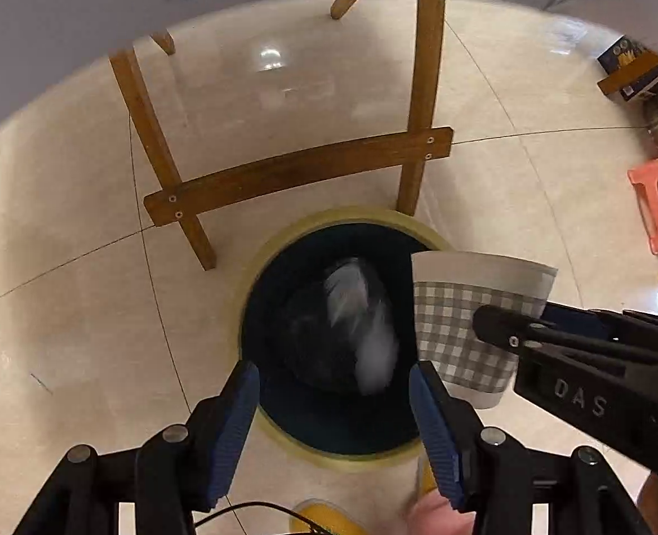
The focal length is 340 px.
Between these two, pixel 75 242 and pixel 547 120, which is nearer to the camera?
pixel 75 242

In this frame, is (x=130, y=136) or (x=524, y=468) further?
(x=130, y=136)

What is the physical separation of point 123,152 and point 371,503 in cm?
76.7

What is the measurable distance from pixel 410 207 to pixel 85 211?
1.913 feet

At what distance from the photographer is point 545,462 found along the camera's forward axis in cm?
6.5

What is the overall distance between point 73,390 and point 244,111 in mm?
599

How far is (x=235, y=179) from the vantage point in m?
0.384

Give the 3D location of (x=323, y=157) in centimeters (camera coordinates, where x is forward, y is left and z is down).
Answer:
(39.3, 0.7, -13.0)

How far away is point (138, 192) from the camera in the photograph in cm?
53.1

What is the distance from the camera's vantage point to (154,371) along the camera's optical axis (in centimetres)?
48.3

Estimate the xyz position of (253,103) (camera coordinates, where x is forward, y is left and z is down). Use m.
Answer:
(0.581, 0.141, -0.307)

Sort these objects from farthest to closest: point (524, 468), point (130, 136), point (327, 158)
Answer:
point (130, 136)
point (327, 158)
point (524, 468)

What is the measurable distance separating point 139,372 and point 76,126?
0.532m

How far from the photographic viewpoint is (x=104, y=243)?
51.0 centimetres

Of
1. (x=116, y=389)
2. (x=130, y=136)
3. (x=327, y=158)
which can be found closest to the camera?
(x=327, y=158)

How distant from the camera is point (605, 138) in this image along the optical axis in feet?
2.174

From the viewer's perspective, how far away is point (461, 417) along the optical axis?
0.083m

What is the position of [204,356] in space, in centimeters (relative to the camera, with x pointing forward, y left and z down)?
(49.5, 19.4, 13.6)

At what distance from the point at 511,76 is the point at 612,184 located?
0.375 metres

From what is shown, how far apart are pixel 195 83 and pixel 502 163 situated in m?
0.630

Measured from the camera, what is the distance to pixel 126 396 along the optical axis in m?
0.470

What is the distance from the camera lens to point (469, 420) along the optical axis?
8.2 centimetres

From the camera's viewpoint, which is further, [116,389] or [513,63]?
[513,63]
